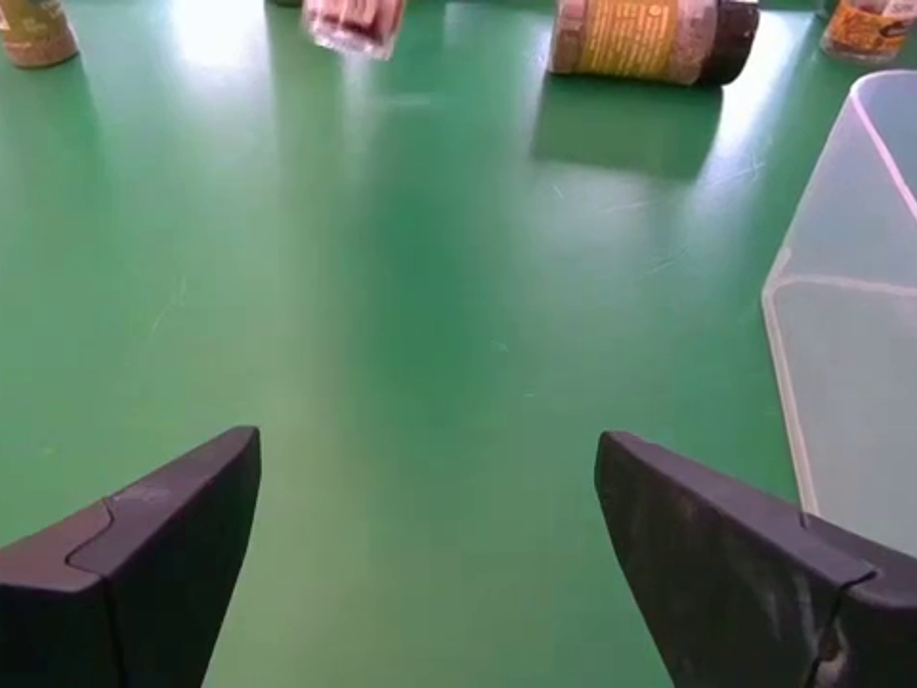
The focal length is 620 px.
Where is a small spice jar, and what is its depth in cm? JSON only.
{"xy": [677, 41], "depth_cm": 33.5}
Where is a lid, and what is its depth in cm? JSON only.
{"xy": [719, 64], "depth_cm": 33.7}
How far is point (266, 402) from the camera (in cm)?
21.8
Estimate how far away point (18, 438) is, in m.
0.211
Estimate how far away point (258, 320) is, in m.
0.245
